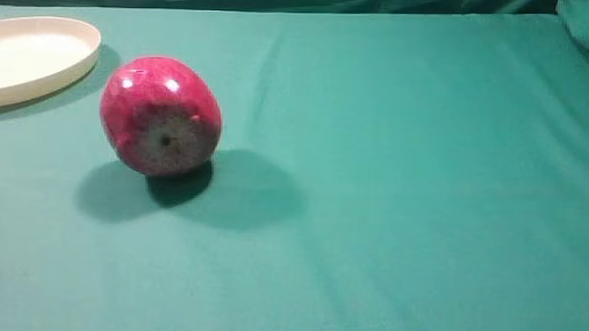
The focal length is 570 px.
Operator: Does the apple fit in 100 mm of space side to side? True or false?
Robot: True
